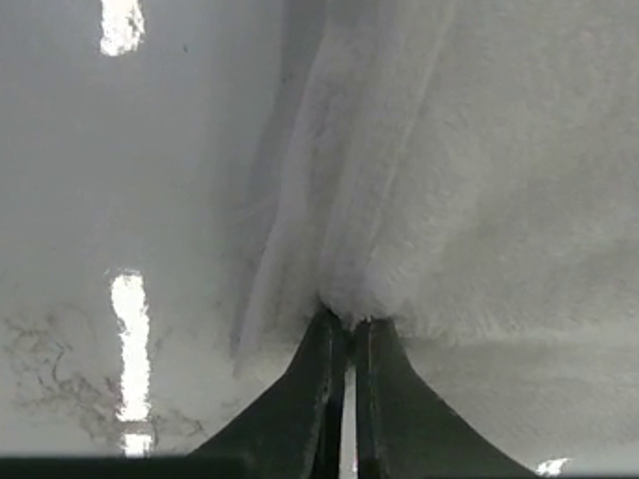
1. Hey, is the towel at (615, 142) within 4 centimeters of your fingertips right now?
nope
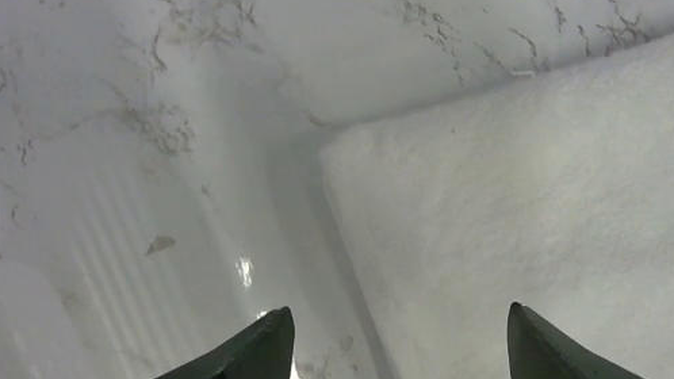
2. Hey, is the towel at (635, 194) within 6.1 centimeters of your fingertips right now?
nope
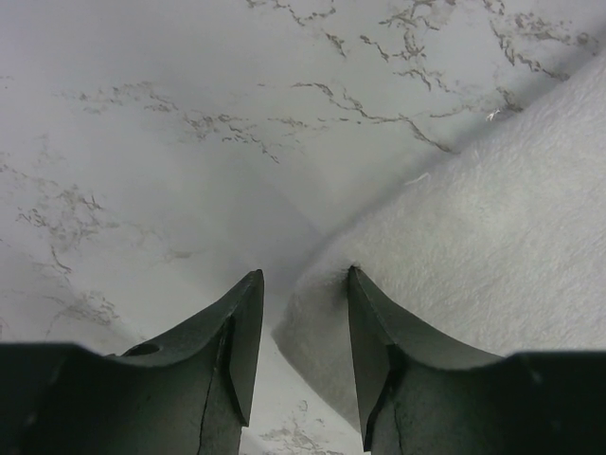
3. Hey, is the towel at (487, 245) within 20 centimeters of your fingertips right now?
yep
